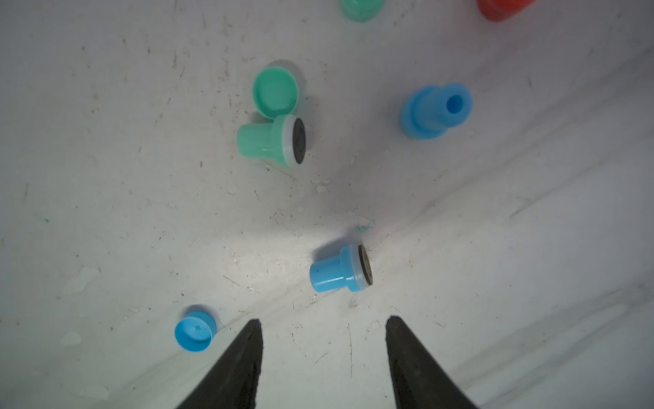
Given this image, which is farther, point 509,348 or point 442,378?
point 509,348

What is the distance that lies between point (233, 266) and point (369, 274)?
0.304ft

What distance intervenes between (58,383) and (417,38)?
346 millimetres

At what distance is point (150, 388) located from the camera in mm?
179

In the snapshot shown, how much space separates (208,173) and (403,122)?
0.123 meters

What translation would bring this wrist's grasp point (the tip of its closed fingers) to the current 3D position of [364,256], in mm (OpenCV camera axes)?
(25, -18, 47)

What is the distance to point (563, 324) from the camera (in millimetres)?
164

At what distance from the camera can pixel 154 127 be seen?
14.2 centimetres

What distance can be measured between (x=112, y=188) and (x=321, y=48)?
15.7cm

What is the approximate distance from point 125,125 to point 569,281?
0.307 meters

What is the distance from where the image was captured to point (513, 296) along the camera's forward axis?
160mm

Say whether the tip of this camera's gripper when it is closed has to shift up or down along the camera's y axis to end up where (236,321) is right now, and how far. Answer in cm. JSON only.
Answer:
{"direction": "down", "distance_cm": 3.2}

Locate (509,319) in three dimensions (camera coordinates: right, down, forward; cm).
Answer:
(13.3, 8.0, 16.3)

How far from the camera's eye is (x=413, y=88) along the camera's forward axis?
0.136m

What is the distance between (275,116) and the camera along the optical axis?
13.6 cm

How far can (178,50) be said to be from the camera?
13.3cm

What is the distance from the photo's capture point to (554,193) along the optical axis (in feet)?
0.479

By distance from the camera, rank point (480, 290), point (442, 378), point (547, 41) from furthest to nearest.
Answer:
point (480, 290) → point (547, 41) → point (442, 378)

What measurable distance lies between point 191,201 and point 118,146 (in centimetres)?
5.5

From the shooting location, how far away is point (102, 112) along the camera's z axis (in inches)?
5.52

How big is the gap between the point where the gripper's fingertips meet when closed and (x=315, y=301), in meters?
0.070

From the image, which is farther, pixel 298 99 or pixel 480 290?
pixel 480 290

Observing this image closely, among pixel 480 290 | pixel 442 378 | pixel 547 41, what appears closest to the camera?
pixel 442 378

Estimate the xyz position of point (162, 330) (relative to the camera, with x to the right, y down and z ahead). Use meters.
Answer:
(-0.119, 0.091, 0.169)

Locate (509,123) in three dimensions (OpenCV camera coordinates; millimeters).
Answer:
(113, -43, 139)

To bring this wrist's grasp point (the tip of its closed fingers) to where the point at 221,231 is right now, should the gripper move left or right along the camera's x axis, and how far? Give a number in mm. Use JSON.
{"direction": "left", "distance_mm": 69}

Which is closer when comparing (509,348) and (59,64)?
(59,64)
